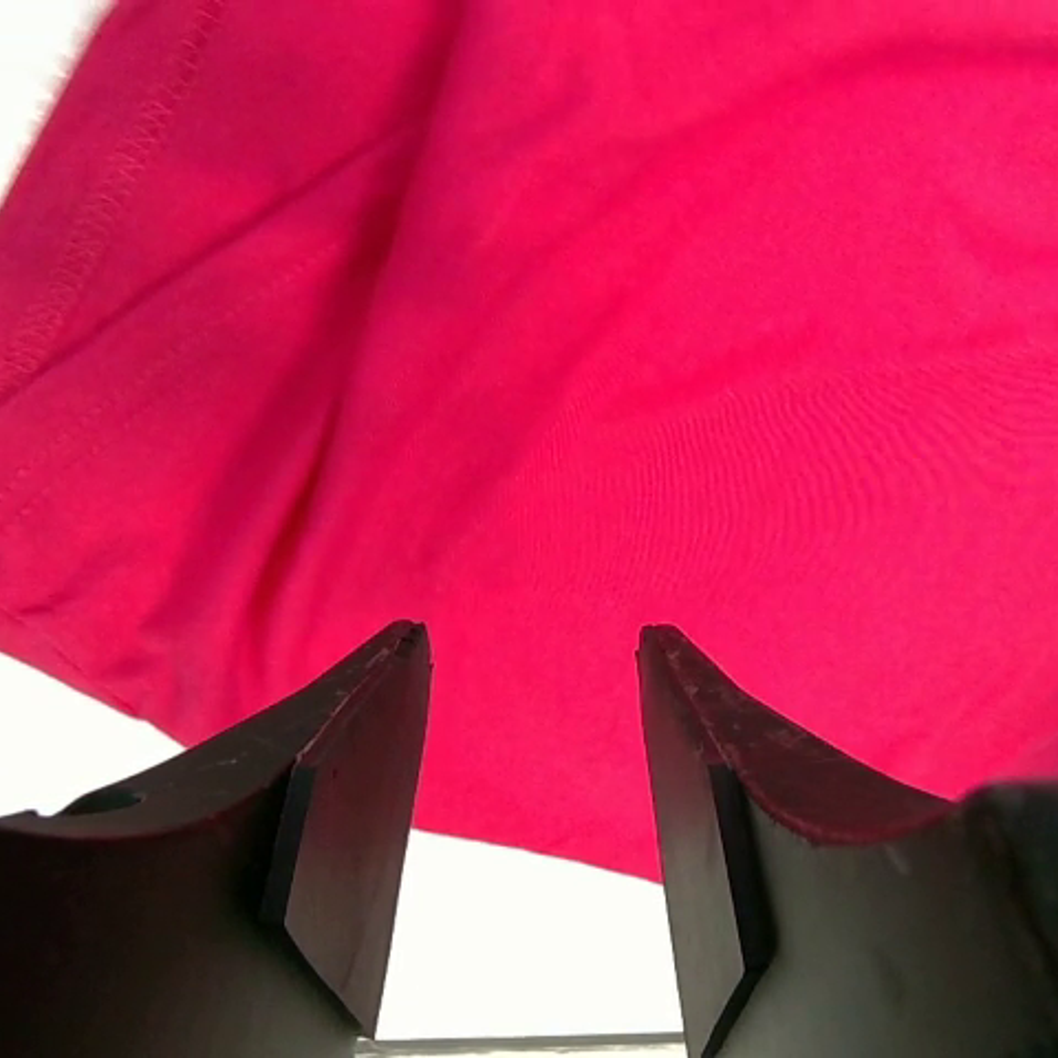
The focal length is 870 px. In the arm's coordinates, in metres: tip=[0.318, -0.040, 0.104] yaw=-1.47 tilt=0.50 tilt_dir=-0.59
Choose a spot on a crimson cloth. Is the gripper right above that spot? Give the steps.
Crimson cloth: pixel (816, 336)
Going straight down, the gripper lands at: (428, 442)
Gap right in the image ≈ 0.113 m
Gap up in the image ≈ 0.017 m
Image right, in the arm's axes = (cos(yaw), sin(yaw)) = (cos(-1.47), sin(-1.47)) = (0.101, -0.995)
Image up, in the arm's axes = (-sin(yaw), cos(yaw)) = (0.995, 0.101)
Move = gap right × image right + gap up × image up = 0.113 × (0.101, -0.995) + 0.017 × (0.995, 0.101) = (0.028, -0.111) m
Goal = tip + move = (0.318, -0.040) + (0.028, -0.111) = (0.346, -0.151) m
Length of the move = √(0.028² + (-0.111)²) = 0.114 m
Lined up (within 0.02 m)? 0.114 ≥ 0.02, so no
